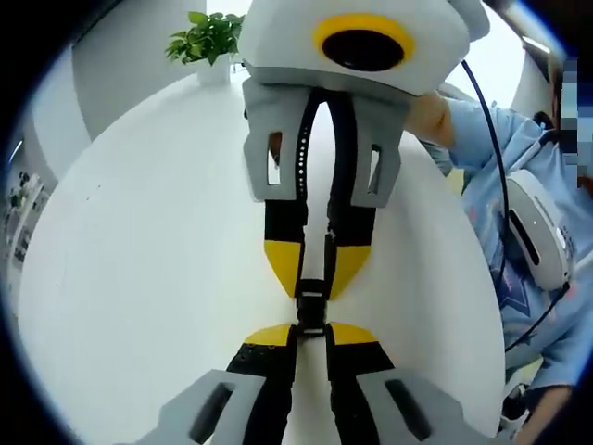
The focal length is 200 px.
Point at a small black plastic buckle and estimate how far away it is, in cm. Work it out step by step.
Position in the image: (311, 298)
Opposite edges: (297, 308), (325, 308)
Size in pixels = 325 − 297 = 28 px
Actual size ≈ 1.9 cm
Distance = focal length × actual size / size in pixels = 200 × 1.9 / 28 = 13.6 cm
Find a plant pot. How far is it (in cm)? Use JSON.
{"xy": [213, 78], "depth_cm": 51.0}
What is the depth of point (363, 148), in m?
0.090
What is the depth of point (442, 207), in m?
0.212
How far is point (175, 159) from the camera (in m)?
0.235
